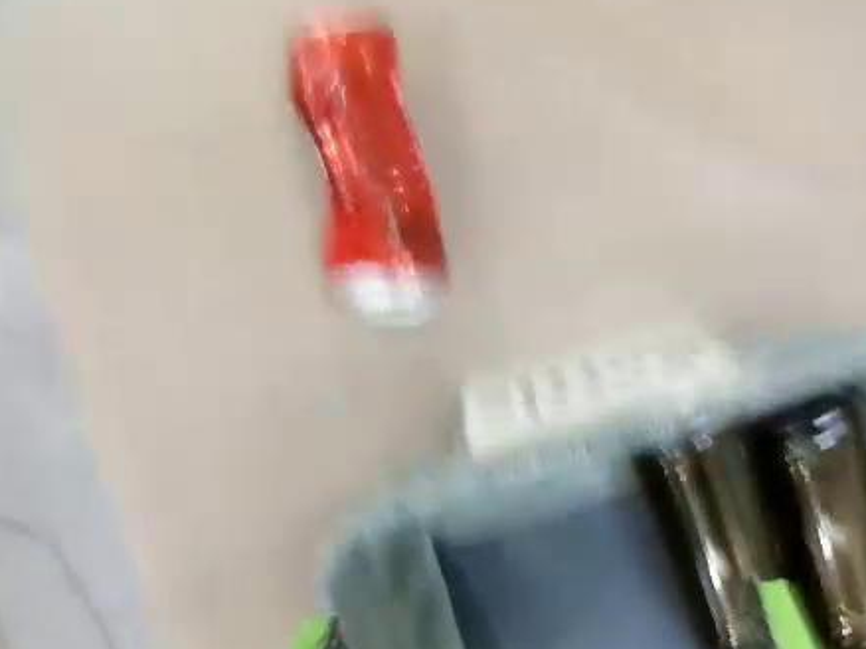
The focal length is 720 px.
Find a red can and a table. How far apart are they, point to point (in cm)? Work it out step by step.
Red can: pixel (366, 171), depth: about 30.7 cm
Table: pixel (687, 101), depth: about 32.7 cm
Offset across the image: about 17.2 cm
Depth offset = 32.7 - 30.7 = 2.0 cm
Straight-line distance = sqrt(offset across the image^2 + depth offset^2) = sqrt(17.2^2 + 2.0^2) = 17.3 cm
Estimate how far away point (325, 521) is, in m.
0.363
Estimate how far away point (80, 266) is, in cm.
37.1
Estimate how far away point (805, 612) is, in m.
0.302
